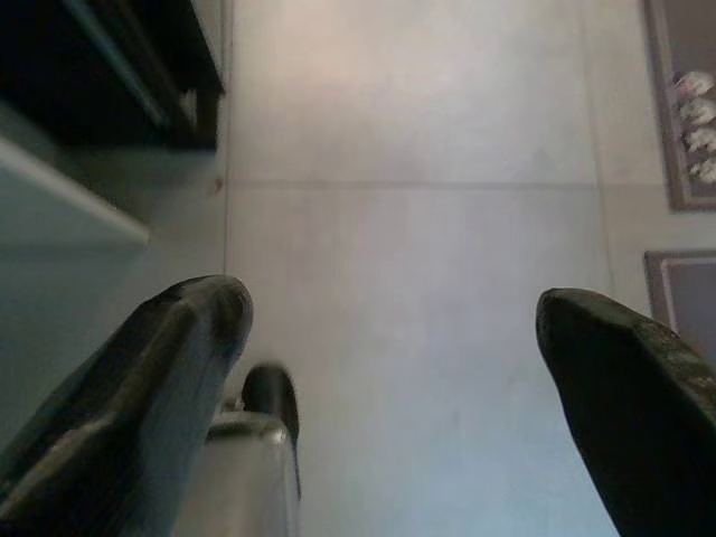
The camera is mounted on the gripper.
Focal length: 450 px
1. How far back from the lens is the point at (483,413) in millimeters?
about 628 mm
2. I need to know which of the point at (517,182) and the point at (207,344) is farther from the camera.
the point at (517,182)
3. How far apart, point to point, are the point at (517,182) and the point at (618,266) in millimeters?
about 195 mm
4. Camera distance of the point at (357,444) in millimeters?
about 614 mm
